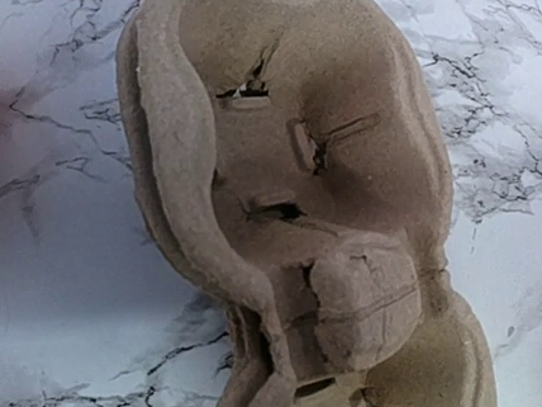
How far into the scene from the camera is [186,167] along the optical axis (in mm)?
90

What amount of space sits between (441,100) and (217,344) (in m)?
0.160

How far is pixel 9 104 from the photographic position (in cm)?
15.2

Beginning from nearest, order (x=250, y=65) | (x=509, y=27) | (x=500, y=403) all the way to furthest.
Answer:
(x=250, y=65), (x=500, y=403), (x=509, y=27)

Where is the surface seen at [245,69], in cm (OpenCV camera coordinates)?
(-0.9, -4.8, 14.7)

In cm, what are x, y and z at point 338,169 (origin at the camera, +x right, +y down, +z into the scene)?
(2.5, -1.3, 15.6)

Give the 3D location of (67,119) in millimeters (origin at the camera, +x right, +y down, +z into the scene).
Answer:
(-81, -35, 157)

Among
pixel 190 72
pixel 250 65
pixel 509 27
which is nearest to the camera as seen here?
pixel 190 72

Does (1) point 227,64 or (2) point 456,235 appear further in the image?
(2) point 456,235

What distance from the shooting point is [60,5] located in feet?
0.542

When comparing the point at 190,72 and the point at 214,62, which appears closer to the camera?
the point at 190,72

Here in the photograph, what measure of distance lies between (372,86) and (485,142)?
10.2 cm

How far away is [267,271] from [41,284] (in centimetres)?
9.5

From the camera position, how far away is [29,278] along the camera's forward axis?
0.143 m

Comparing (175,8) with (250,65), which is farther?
(250,65)

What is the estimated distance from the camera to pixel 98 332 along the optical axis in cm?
14.6

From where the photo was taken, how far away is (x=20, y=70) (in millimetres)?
156

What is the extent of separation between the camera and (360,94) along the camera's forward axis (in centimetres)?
14.7

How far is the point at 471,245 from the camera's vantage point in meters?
0.194

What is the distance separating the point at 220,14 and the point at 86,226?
0.091 metres

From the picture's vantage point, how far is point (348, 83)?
0.147 m

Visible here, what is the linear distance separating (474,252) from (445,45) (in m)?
0.113

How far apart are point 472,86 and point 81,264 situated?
213mm
